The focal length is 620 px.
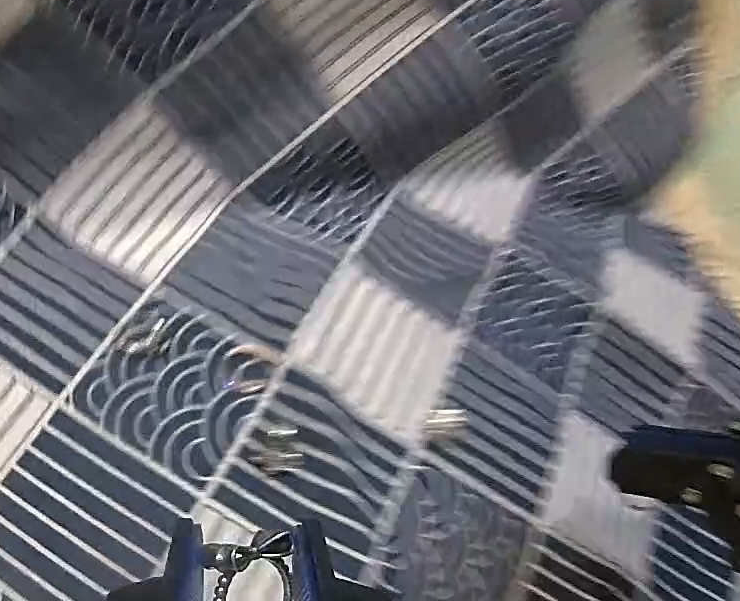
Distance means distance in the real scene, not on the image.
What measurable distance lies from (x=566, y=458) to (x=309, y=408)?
149 mm

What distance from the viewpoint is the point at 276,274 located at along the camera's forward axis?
12.75 inches

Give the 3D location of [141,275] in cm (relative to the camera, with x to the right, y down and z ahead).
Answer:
(-11.4, -1.4, 29.5)

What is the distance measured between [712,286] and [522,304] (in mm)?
191

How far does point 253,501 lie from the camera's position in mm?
246

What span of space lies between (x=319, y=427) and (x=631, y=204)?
0.342m

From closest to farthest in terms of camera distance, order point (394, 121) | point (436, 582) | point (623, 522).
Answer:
point (436, 582), point (623, 522), point (394, 121)

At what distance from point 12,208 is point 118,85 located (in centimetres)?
8.5

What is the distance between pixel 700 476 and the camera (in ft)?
0.638

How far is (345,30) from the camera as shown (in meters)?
0.317

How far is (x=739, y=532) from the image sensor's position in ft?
0.539

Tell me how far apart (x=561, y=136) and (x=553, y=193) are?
0.144 ft

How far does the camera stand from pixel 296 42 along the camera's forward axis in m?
0.308

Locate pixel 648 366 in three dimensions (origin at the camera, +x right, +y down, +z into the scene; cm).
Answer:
(18.7, 3.7, 37.9)

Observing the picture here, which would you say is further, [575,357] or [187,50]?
[575,357]

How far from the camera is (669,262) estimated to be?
1.448ft

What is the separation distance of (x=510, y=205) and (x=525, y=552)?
236mm

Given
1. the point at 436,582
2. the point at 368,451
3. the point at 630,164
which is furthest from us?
the point at 630,164

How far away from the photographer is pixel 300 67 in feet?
1.047

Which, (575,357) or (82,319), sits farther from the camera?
(575,357)

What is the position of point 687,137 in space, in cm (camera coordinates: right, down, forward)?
(27.1, -14.1, 45.6)

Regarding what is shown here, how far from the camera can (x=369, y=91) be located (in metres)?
0.346

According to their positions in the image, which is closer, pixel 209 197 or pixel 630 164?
pixel 209 197
